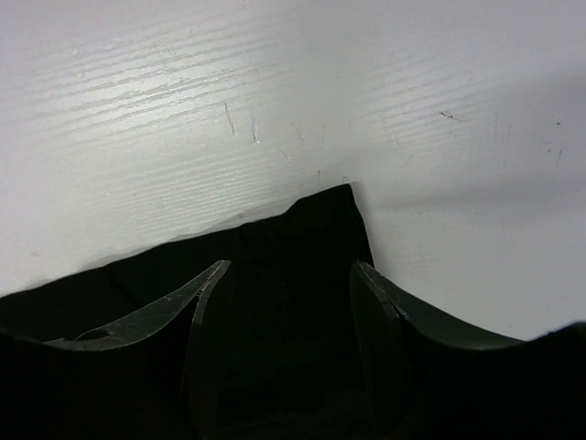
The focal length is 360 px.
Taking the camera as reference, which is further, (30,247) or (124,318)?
(30,247)

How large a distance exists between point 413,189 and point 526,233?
0.192 ft

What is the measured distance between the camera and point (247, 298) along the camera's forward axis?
0.200m

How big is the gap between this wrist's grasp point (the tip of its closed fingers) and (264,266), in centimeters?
4.7

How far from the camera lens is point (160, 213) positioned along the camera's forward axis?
192 millimetres

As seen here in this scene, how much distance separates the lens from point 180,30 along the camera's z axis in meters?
0.164

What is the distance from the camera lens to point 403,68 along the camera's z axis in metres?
0.157

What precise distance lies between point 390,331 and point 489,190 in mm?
116

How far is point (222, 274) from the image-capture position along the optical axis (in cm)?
12.6

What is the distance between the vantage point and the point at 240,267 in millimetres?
196

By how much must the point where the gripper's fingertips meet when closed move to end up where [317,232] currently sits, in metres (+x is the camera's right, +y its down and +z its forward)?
(0.014, -0.014, 0.035)

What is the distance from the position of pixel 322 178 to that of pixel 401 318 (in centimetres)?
10.2

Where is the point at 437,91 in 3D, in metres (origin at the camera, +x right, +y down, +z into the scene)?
(0.065, -0.056, 0.158)

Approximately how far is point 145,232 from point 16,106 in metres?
0.091

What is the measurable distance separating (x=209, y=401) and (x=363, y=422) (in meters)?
0.143

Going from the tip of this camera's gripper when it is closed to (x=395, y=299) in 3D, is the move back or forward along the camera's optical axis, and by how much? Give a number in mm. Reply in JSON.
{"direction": "back", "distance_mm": 51}

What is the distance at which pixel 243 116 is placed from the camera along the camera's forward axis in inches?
6.77

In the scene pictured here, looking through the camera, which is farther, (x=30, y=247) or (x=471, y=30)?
(x=30, y=247)

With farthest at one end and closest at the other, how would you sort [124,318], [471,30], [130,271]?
[130,271] → [471,30] → [124,318]

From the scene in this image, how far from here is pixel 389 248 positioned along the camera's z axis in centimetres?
18.2

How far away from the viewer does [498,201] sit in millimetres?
169

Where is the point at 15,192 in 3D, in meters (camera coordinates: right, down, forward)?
(-0.154, -0.014, 0.199)

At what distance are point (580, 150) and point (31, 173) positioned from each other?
27.2 centimetres

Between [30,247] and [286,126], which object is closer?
[286,126]

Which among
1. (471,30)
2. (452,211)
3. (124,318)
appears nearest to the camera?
(124,318)

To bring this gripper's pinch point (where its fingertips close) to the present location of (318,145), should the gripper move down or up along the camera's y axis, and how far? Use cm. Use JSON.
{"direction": "up", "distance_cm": 5.5}

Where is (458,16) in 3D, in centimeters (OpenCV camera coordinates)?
(7.0, -8.4, 14.9)
